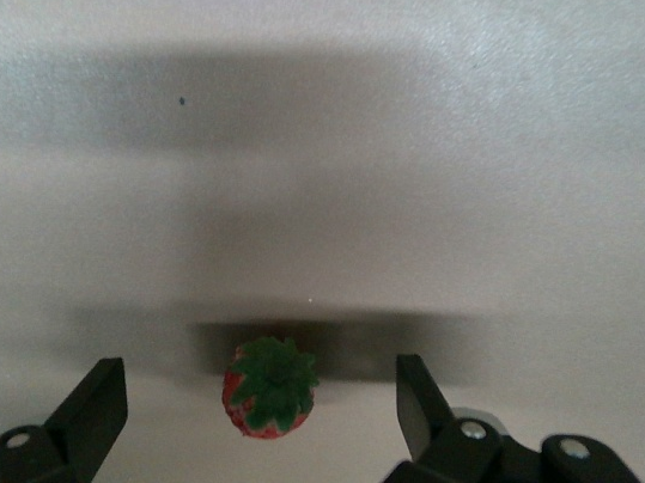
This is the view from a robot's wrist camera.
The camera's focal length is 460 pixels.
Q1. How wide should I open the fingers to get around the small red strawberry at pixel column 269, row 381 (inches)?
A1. 1.1 in or so.

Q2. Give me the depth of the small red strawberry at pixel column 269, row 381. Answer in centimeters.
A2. Its depth is about 14.5 cm.

